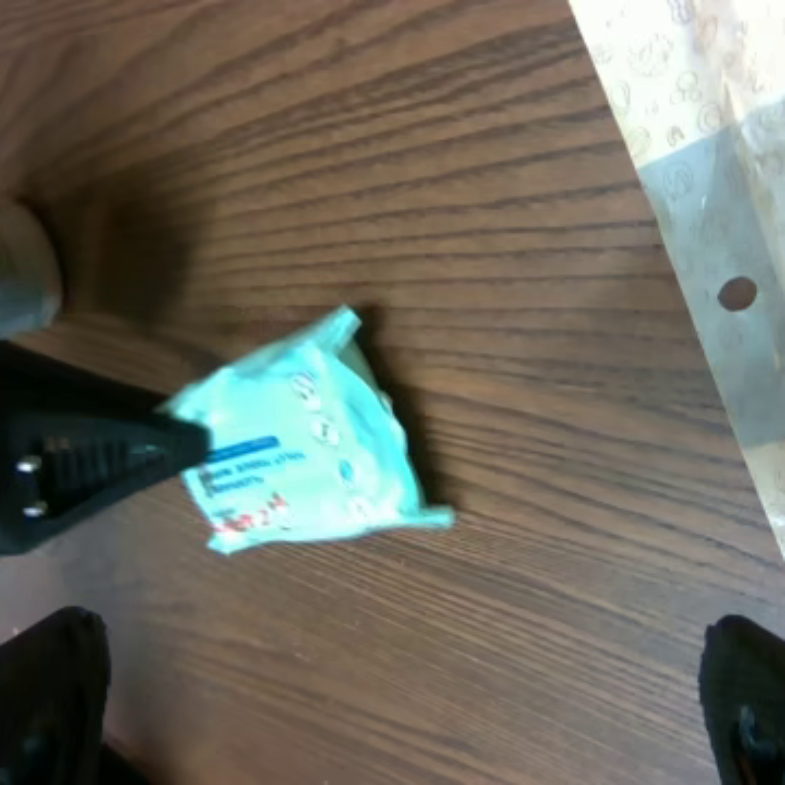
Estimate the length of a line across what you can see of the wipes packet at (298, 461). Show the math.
True span ≈ 7.3 cm
Endpoints: (247, 356), (334, 536)
Span in the image = √((334 − 247)² + (536 − 356)²) = 200 px
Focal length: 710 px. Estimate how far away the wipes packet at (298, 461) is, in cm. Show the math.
Distance = focal length × true span / span in the image = 710 × 7.3 / 200 = 25.9 cm
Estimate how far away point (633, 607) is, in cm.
21.9
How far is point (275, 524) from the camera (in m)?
0.27
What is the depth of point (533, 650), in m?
0.25
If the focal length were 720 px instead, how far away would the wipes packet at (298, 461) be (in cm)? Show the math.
Distance = focal length × true span / span in the image = 720 × 7.3 / 200 = 26.3 cm
